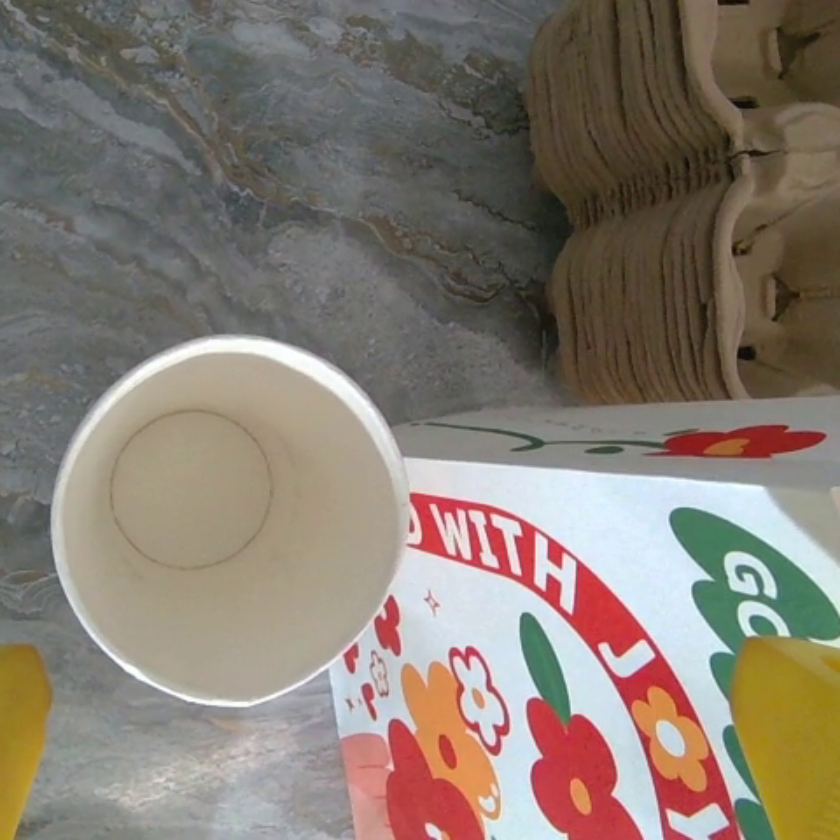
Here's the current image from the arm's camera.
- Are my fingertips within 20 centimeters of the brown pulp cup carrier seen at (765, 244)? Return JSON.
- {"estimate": false}
